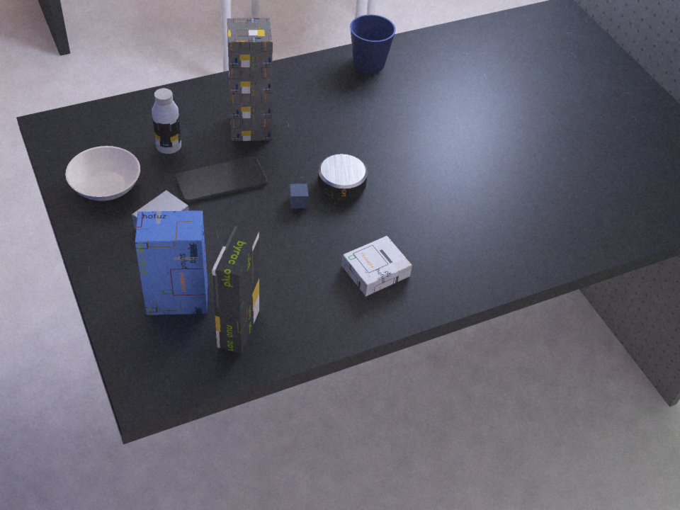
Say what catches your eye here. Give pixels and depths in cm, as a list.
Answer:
- box [172, 261]: 130.0 cm

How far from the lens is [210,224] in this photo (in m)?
1.519

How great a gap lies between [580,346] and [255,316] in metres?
1.093

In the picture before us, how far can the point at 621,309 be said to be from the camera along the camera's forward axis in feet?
7.160

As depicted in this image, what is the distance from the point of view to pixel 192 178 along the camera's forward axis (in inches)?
61.99

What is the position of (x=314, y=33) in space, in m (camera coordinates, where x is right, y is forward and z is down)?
(-0.082, 2.971, -0.718)

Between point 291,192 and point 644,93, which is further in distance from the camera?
point 644,93

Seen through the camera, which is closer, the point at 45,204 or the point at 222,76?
the point at 45,204

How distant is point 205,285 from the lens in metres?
1.370

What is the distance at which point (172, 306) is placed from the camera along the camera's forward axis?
1377mm

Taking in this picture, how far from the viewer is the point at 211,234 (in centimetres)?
150.5

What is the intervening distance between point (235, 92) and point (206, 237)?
0.865 ft

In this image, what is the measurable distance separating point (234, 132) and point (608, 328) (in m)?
1.120

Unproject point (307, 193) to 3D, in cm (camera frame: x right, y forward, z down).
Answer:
(-5.5, 154.0, -10.4)

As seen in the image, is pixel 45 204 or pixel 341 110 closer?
pixel 45 204

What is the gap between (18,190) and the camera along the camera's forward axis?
243.0cm

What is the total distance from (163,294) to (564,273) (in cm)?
64.4

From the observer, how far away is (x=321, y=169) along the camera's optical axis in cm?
157.1
